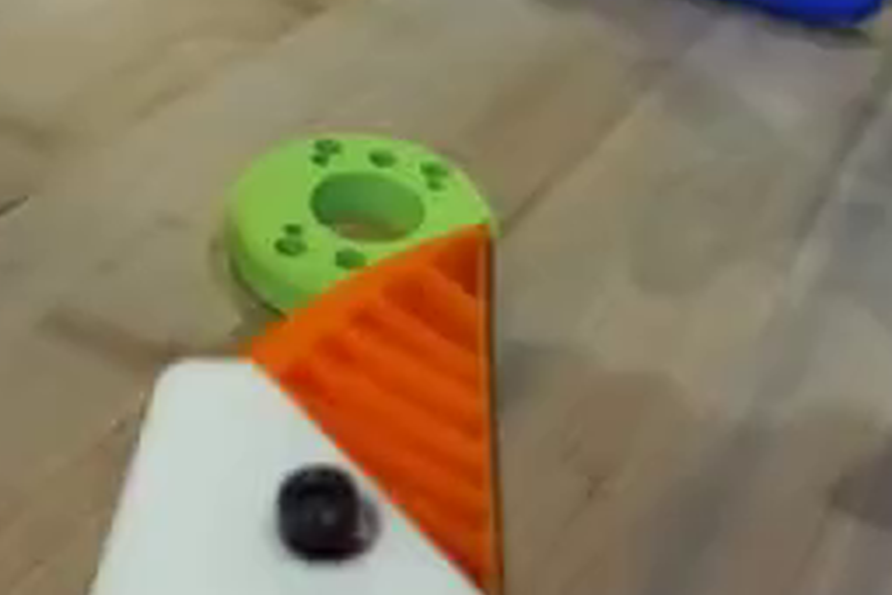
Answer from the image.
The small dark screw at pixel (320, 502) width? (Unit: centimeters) 1.1 cm
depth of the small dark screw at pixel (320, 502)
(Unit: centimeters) 16.1 cm
